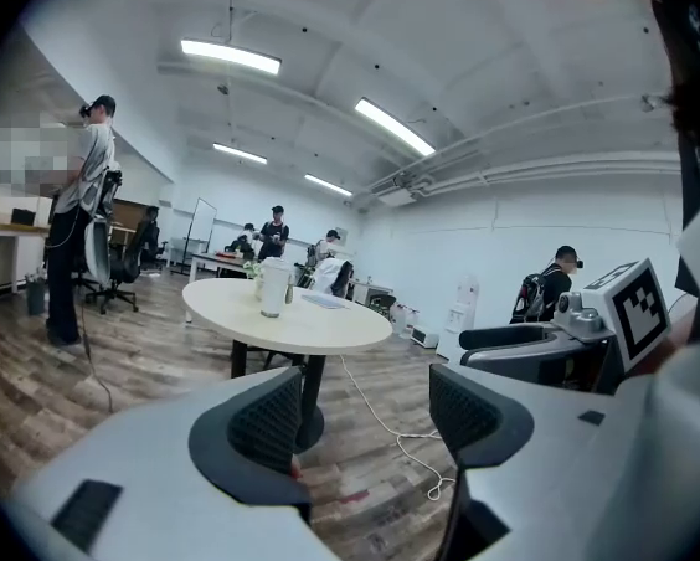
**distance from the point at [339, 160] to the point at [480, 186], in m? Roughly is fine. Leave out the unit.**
3.30

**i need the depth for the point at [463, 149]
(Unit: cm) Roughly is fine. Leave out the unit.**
267

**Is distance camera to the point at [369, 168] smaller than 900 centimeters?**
yep

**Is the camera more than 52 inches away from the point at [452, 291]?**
yep

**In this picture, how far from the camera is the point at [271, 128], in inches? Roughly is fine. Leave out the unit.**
130

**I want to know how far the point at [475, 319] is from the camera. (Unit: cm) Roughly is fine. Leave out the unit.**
256

